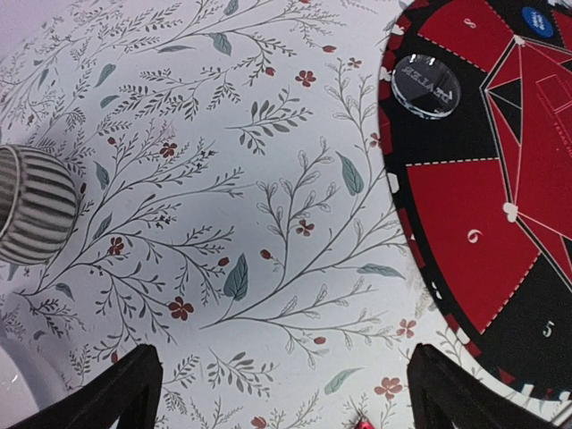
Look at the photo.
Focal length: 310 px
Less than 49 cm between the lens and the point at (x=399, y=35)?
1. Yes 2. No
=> 1
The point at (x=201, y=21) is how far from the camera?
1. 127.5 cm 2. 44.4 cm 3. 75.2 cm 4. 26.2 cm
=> 4
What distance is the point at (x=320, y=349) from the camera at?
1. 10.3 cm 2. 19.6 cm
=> 2
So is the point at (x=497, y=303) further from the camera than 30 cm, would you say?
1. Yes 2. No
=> 2
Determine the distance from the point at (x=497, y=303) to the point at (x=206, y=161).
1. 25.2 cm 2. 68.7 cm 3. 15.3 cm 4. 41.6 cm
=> 1
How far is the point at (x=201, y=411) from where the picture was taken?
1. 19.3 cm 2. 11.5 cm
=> 1
